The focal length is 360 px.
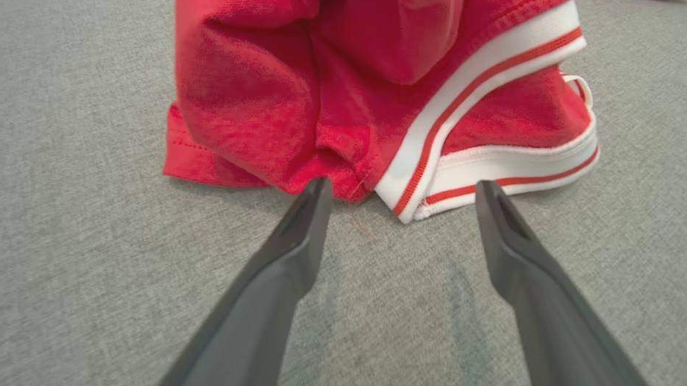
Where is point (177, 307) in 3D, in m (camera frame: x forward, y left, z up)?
(0.120, 0.052, -0.036)

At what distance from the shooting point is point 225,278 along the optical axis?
12.5 cm

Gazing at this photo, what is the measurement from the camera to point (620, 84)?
0.186 metres

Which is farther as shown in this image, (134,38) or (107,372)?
(134,38)

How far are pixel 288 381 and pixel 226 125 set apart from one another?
0.256 feet

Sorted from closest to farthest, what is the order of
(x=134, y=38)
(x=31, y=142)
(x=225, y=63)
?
(x=225, y=63) → (x=31, y=142) → (x=134, y=38)

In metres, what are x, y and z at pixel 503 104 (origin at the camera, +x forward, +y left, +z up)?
(0.121, -0.058, 0.032)

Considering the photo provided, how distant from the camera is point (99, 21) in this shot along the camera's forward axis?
0.688ft

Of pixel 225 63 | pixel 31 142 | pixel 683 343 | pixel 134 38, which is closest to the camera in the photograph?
pixel 225 63

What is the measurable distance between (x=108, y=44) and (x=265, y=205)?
0.137m

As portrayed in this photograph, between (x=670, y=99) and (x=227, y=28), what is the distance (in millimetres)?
243

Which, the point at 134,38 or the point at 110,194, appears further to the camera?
the point at 134,38

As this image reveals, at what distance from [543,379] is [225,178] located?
115 mm

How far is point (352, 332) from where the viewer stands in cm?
11.7

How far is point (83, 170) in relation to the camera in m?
0.147

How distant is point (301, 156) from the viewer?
4.79 inches

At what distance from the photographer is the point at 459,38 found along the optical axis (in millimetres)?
108

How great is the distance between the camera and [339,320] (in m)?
0.119

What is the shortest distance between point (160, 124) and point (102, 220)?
0.047 metres

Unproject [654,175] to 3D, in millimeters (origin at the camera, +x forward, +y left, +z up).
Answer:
(155, -152, 8)

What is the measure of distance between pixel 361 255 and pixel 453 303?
36 millimetres

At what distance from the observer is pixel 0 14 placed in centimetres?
22.1

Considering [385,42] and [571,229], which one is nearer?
[385,42]
